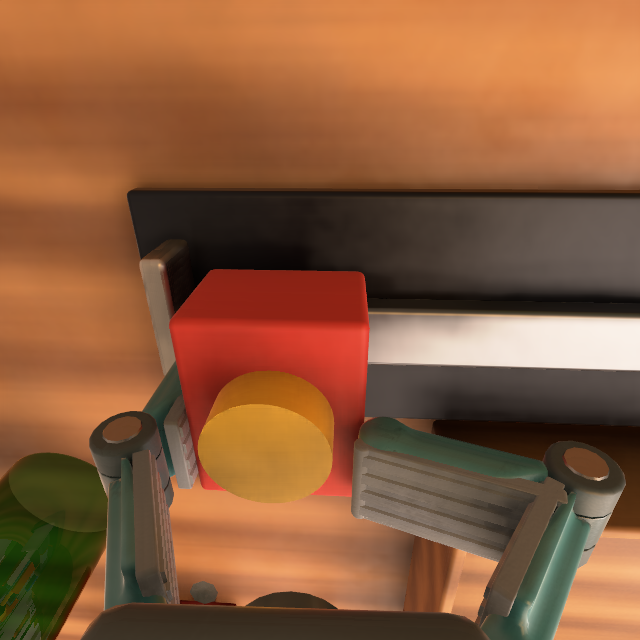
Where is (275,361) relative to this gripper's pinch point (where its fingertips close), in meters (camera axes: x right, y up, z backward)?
(-0.011, 0.011, 0.041)

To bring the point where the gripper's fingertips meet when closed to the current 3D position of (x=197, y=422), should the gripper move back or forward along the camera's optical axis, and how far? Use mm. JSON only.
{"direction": "back", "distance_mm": 31}

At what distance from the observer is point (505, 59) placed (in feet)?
0.379

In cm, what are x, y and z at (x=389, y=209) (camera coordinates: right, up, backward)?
(2.2, 3.4, -12.9)

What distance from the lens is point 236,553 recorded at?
0.753 ft

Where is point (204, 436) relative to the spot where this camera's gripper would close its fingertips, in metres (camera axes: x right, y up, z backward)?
(-0.026, -0.005, 0.045)

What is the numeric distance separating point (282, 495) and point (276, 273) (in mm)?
57

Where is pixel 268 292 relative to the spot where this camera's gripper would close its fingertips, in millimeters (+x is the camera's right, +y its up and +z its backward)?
(-13, 27, 31)

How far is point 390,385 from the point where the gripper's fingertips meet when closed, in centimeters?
3.7

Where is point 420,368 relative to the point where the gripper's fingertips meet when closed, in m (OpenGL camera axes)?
(0.037, 0.002, -0.021)

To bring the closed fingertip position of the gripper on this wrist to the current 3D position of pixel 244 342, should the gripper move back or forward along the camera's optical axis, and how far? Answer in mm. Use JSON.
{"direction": "back", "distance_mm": 43}

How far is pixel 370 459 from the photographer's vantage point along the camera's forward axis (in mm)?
93

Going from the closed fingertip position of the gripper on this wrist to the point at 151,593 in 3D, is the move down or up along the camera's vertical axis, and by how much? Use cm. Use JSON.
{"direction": "down", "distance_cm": 2.7}

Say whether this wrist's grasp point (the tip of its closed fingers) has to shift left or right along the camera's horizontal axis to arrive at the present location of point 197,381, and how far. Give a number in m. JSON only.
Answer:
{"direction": "left", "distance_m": 0.030}

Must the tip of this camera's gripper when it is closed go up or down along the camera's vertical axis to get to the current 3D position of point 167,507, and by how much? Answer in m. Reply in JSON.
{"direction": "down", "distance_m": 0.026}

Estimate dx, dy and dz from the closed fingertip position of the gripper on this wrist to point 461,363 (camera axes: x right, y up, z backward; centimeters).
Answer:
(4.7, 0.5, -0.5)

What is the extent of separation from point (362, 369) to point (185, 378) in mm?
42

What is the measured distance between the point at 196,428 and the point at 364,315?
0.170ft

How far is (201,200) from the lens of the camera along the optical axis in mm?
131

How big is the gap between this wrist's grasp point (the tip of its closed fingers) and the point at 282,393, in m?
0.047
